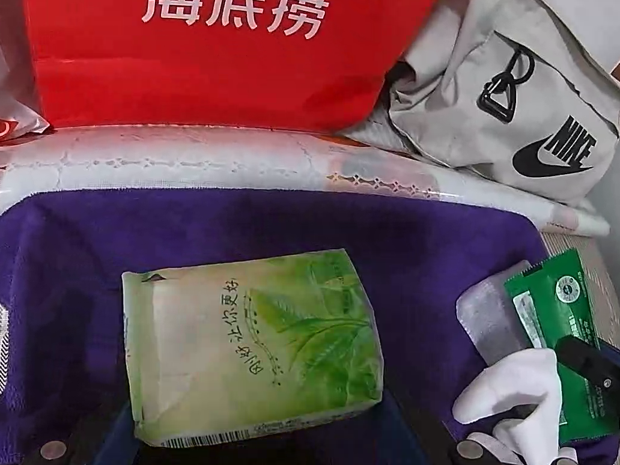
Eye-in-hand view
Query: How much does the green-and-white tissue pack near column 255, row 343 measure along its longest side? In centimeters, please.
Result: It's 7.4 cm long.
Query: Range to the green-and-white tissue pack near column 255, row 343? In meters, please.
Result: I'd estimate 0.102 m.
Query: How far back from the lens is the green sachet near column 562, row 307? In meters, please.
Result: I'd say 0.160 m.
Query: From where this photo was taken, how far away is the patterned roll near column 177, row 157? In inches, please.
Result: 6.5 in or so.
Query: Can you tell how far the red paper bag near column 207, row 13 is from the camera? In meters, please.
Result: It's 0.152 m away.
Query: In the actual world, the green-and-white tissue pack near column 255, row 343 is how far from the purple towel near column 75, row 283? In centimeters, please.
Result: Best guess: 8.9 cm.
